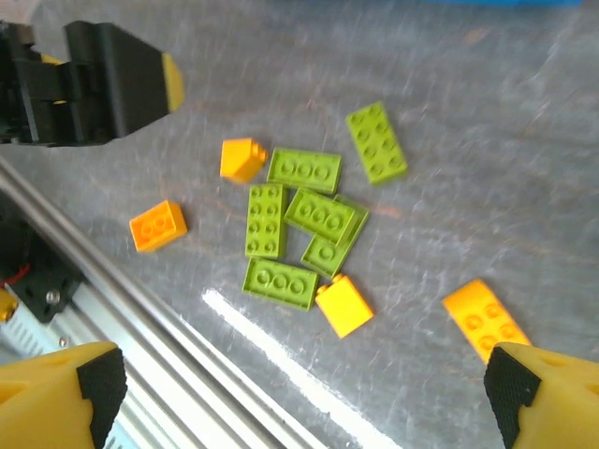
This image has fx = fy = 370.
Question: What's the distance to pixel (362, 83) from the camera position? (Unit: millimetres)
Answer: About 335 mm.

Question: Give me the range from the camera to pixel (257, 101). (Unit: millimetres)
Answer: About 366 mm.

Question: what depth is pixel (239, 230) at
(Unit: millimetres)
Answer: About 349 mm.

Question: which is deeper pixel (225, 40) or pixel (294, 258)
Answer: Pixel (225, 40).

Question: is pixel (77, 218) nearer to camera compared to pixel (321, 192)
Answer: No.

